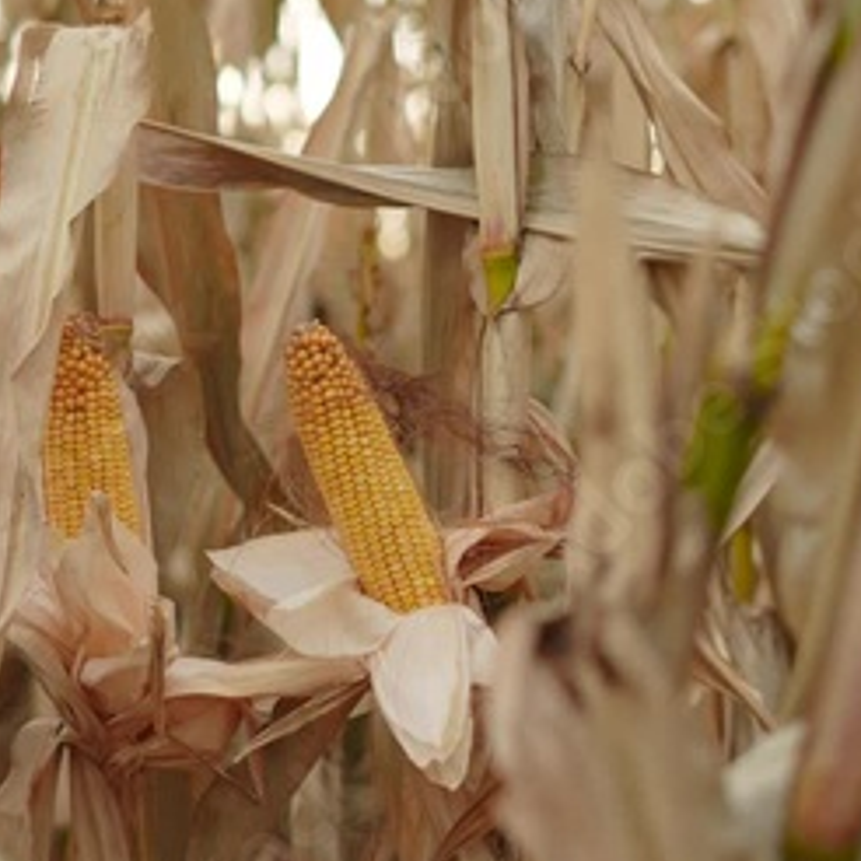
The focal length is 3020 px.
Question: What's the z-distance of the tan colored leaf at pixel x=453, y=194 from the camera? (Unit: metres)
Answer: 1.632 m

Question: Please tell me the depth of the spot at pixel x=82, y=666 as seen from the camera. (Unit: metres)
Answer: 1.506 m

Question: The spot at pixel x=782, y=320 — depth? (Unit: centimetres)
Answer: 101.7 cm

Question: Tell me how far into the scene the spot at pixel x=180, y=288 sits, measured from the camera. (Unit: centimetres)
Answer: 176.2 cm

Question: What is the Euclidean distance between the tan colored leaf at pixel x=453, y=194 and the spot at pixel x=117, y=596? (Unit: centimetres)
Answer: 31.5 cm

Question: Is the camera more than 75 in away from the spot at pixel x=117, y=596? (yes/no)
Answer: no

